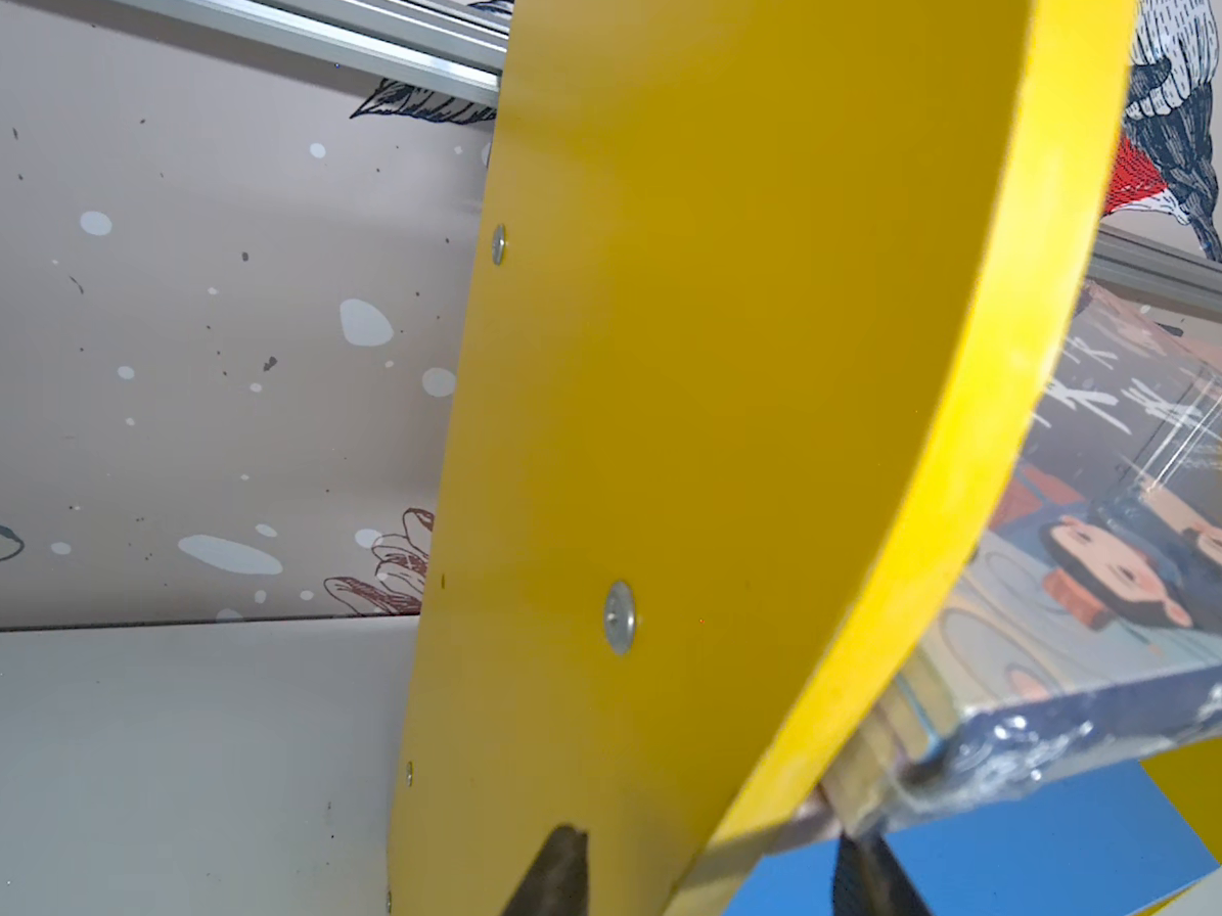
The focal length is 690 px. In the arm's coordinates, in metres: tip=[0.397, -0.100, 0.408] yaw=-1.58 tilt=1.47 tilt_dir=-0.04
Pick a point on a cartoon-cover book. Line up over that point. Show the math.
Cartoon-cover book: at (1200, 582)
Going straight down, the gripper lands at: (703, 857)
Error right in the picture ~ 0.094 m
Error up in the picture ~ 0.050 m
Picture right, in the arm's axes = (cos(yaw), sin(yaw)) = (cos(-1.58), sin(-1.58)) = (-0.009, -1.000)
Picture up, in the arm's axes = (-sin(yaw), cos(yaw)) = (1.000, -0.009)
Move = error right * picture right + error up * picture up = 0.094 * (-0.009, -1.000) + 0.050 * (1.000, -0.009) = (0.049, -0.094) m
Goal = tip + move = (0.397, -0.100) + (0.049, -0.094) = (0.446, -0.194) m
Distance to move = sqrt(0.049**2 + (-0.094)**2) = 0.106 m
Lined up before moving (within 0.02 m)? 0.106 >= 0.02, so no
